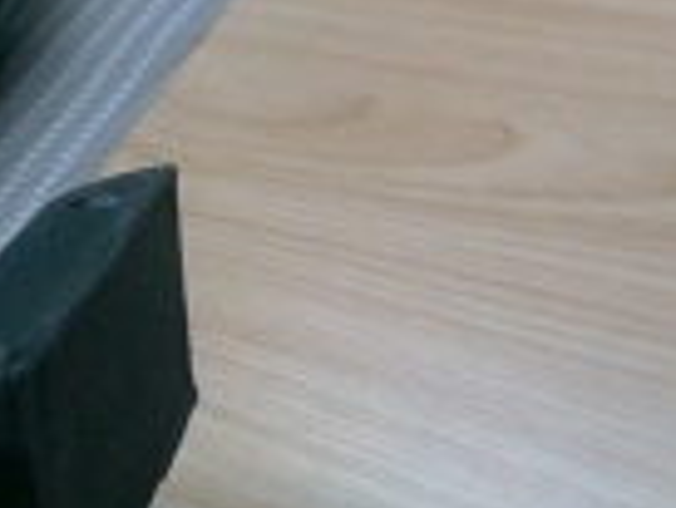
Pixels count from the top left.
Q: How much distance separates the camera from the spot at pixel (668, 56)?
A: 23.6 cm.
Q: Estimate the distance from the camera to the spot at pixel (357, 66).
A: 27.5 cm.
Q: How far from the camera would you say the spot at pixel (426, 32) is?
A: 27.3 cm.
